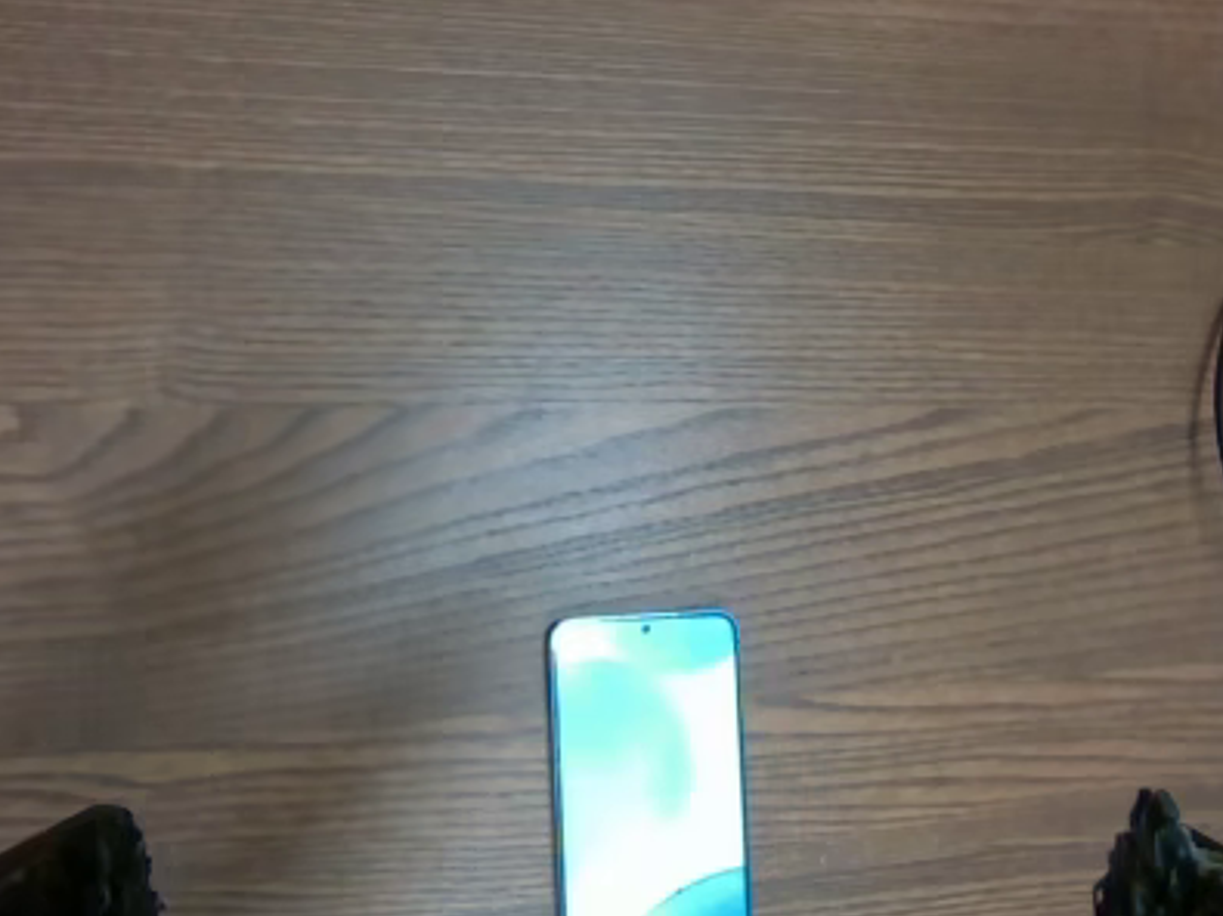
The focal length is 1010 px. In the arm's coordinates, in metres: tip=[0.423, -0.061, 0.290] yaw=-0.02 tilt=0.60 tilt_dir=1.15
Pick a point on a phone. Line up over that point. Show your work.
Phone: at (645, 666)
Going straight down, the gripper lands at: (437, 664)
Gap right in the image ≈ 0.079 m
Gap up in the image ≈ -0.001 m
Image right, in the arm's axes = (cos(yaw), sin(yaw)) = (cos(-0.02), sin(-0.02)) = (1.000, -0.020)
Image up, in the arm's axes = (-sin(yaw), cos(yaw)) = (0.020, 1.000)
Move = gap right × image right + gap up × image up = 0.079 × (1.000, -0.020) + (-0.001) × (0.020, 1.000) = (0.079, -0.003) m
New position = tip + move = (0.423, -0.061) + (0.079, -0.003) = (0.502, -0.064) m
Length of the move = √(0.079² + (-0.003)²) = 0.079 m
Already lined up (within 0.02 m)? 0.079 ≥ 0.02, so no
